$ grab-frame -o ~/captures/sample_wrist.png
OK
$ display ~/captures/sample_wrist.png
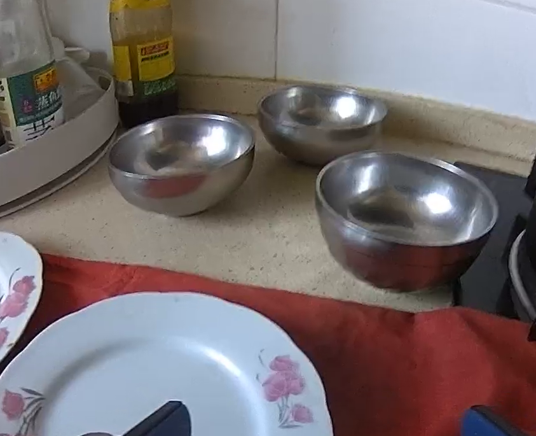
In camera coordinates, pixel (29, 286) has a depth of 28.0 centimetres.
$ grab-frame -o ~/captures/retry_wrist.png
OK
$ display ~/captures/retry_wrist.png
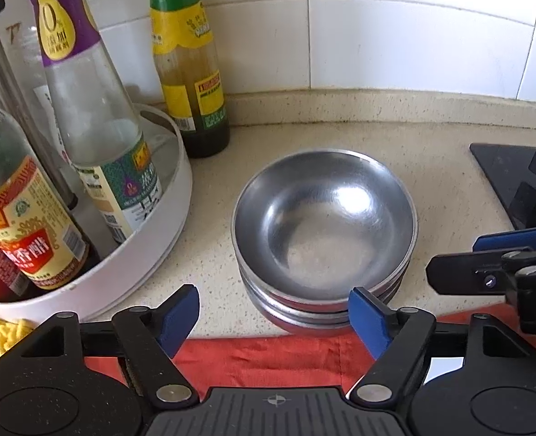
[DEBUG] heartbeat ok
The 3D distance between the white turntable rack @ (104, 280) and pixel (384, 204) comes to 21.3 centimetres.
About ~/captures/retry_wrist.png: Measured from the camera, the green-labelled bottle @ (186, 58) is 30.3 centimetres away.
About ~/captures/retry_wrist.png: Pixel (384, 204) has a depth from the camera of 21.4 centimetres.
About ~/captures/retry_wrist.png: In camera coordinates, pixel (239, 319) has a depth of 25.9 centimetres.
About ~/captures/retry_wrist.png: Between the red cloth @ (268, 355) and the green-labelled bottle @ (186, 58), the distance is 27.9 centimetres.
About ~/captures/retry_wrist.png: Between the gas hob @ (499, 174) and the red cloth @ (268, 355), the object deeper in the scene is the gas hob.
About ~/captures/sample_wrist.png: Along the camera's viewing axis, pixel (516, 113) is 46.0 centimetres out.
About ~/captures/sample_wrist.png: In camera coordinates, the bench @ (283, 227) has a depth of 35.5 centimetres.
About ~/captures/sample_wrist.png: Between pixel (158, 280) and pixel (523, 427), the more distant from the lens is pixel (158, 280).
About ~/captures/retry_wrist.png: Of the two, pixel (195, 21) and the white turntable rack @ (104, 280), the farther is pixel (195, 21).
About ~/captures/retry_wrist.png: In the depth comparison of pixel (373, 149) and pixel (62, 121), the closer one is pixel (62, 121).
